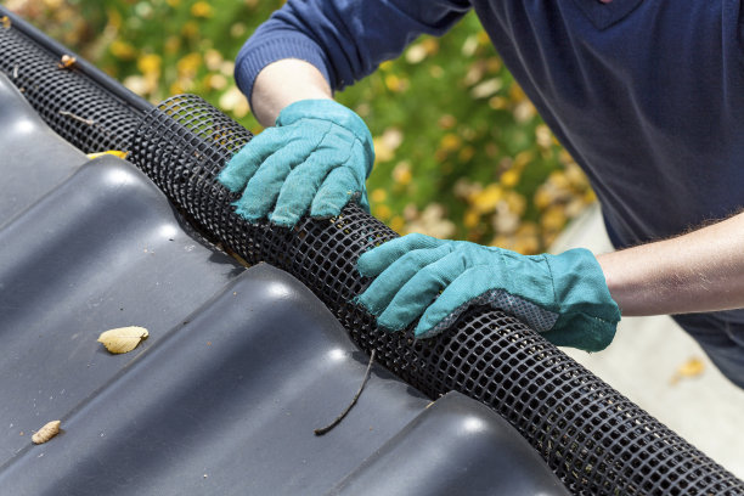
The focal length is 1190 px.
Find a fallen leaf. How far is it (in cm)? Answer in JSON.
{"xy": [123, 338], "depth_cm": 97.4}
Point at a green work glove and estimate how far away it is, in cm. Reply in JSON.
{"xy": [488, 283], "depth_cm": 96.8}
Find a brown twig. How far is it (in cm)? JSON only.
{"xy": [353, 401], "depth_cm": 92.0}
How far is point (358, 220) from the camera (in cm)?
102.6
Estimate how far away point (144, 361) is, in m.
0.939
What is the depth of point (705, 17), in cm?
105.4
